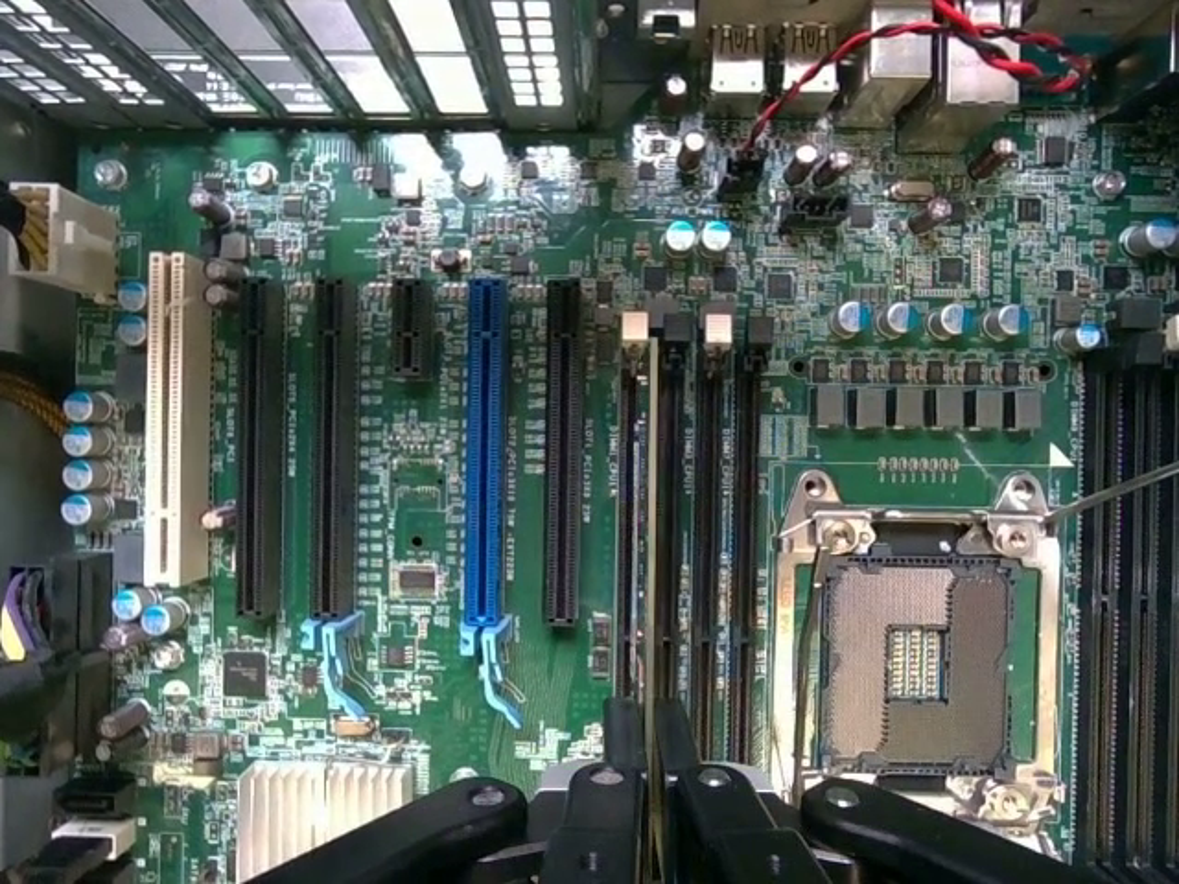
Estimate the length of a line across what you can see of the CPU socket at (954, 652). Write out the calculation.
Actual span ≈ 7.7 cm
Opposite edges: (773, 651), (1059, 654)
Span in pixels = √((1059 - 773)² + (654 - 651)²) = 286 px
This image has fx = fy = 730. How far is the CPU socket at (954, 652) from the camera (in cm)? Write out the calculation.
Depth = focal length × actual span / span in pixels = 730 × 7.7 / 286 = 19.7 cm
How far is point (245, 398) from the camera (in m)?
0.19
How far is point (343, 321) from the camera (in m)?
0.19
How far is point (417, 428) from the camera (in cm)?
19.8
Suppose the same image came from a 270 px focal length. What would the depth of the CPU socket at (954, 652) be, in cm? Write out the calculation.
Depth = focal length × actual span / span in pixels = 270 × 7.7 / 286 = 7.3 cm
